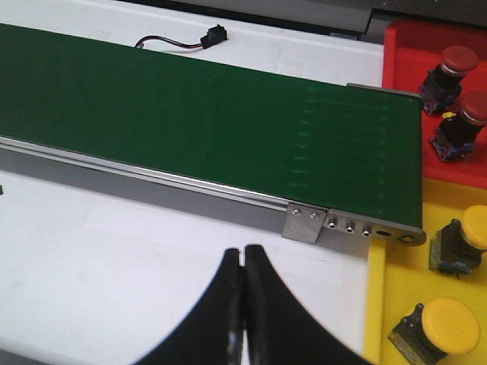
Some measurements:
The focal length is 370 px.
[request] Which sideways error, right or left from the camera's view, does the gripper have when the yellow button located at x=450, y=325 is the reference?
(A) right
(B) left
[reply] B
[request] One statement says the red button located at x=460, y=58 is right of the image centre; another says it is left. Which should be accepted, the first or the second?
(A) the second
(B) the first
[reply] B
